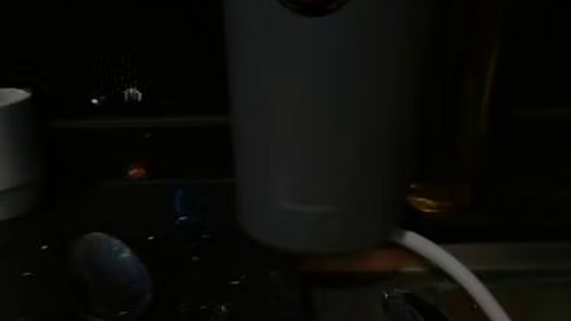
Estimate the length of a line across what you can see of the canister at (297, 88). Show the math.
True size ~ 10.7 cm
Opposite edges: (229, 88), (420, 88)
Apparent size = 420 - 229 = 191 px
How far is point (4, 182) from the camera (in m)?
0.36
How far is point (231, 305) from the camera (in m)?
0.27
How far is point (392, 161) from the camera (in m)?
0.30
